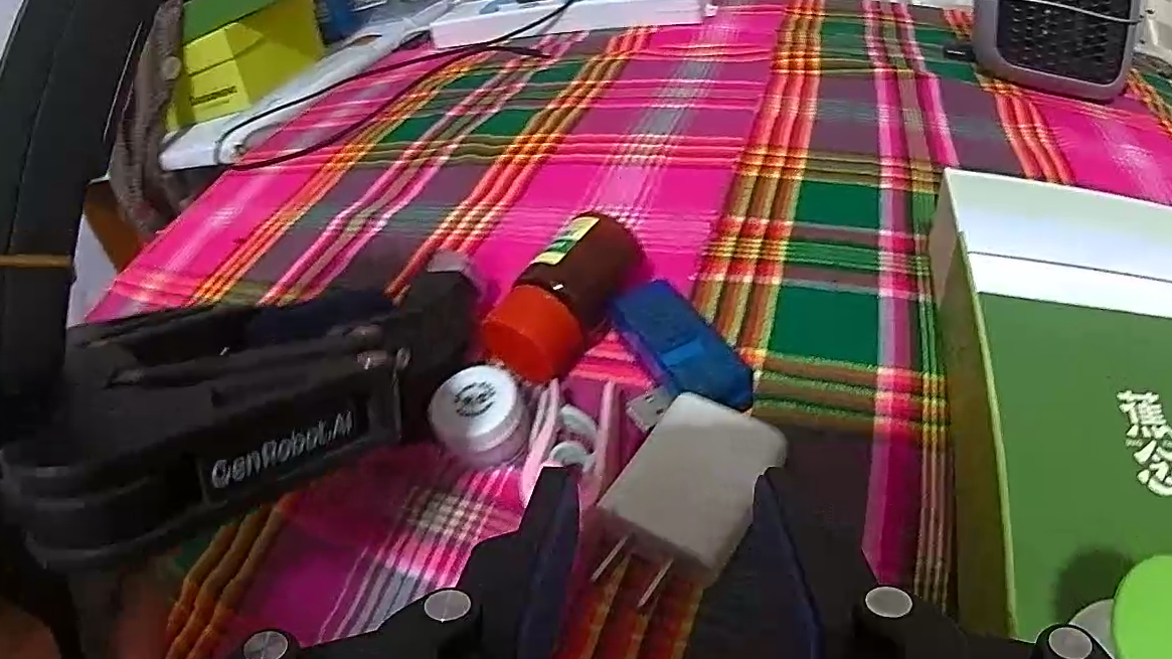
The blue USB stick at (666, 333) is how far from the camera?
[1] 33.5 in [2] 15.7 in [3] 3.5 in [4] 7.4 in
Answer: 4
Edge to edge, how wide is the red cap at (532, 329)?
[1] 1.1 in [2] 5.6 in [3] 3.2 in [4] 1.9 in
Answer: 1
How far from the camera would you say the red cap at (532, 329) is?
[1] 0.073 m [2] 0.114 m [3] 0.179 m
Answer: 3
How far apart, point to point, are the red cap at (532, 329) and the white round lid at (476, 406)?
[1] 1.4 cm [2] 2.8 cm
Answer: 2
